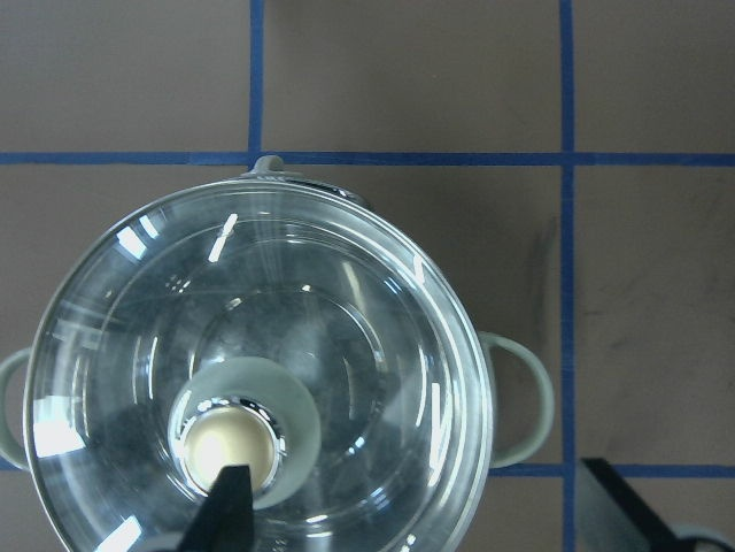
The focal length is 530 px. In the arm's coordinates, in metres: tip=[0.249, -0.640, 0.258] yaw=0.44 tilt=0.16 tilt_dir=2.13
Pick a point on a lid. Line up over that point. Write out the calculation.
Lid: at (254, 321)
Going straight down, the gripper lands at: (397, 396)
Error right in the image ≈ -0.083 m
Error up in the image ≈ 0.044 m
Image right, in the arm's axes = (cos(yaw), sin(yaw)) = (cos(0.44), sin(0.44)) = (0.905, 0.426)
Image up, in the arm's axes = (-sin(yaw), cos(yaw)) = (-0.426, 0.905)
Move = error right * image right + error up * image up = -0.083 * (0.905, 0.426) + 0.044 * (-0.426, 0.905) = (-0.094, 0.004) m
Target = tip + move = (0.249, -0.640) + (-0.094, 0.004) = (0.155, -0.636) m
Distance to move = sqrt((-0.094)^2 + 0.004^2) = 0.094 m
Already lined up (within 0.02 m)? 0.094 >= 0.02, so no
